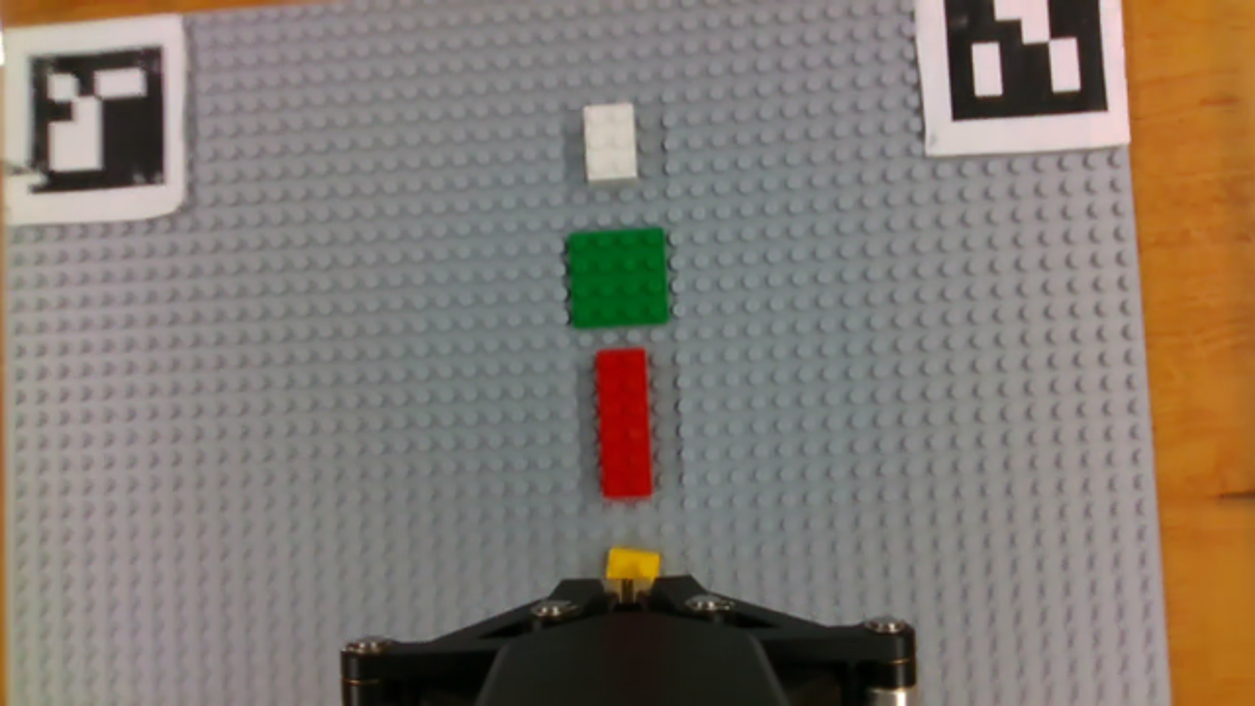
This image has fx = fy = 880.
[INFO] the square green block at column 616, row 257 width: 32 mm
[INFO] the red block at column 620, row 363 physical width: 15 mm
[INFO] the red block at column 620, row 363 long side: 47 mm
